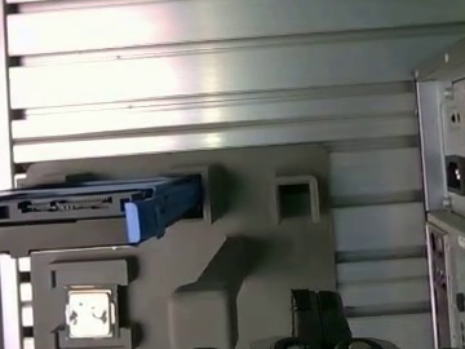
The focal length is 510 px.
The square silver processor chip at (x=91, y=306) less wide than 6 centimetres? True or false?
=> true
Find the depth of the square silver processor chip at (x=91, y=306).
=> I'd say 34.9 centimetres.
